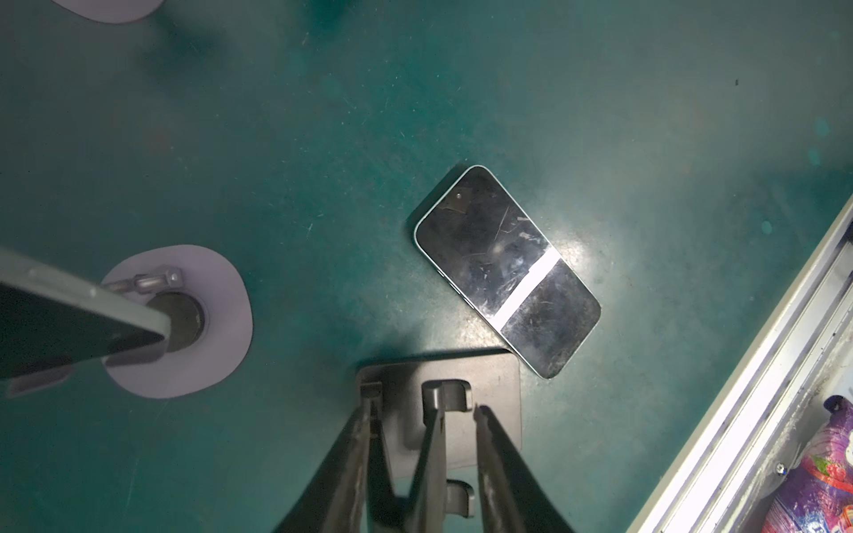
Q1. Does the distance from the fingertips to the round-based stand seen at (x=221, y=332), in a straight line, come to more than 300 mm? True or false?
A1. false

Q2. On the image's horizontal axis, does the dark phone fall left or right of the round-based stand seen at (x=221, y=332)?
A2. right

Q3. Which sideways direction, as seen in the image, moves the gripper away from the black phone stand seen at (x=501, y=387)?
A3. left

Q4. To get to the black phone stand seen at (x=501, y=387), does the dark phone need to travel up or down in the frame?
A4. down

